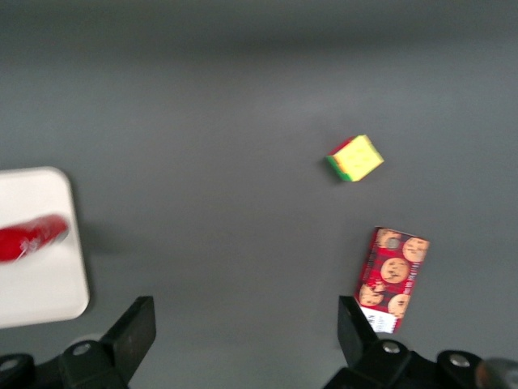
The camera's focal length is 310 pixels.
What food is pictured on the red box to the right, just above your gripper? Cookies
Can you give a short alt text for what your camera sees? A red can on a white tray, a colorful cube and a red box of cookies lie on a grey surface.
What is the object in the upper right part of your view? It is a small puzzle cube with yellow, red and green sides.
Do you know how far the fingertips are from the point at <31, 238> (cm)? Just the number. 44.3
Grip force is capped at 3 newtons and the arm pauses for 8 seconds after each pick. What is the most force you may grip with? 3 newtons
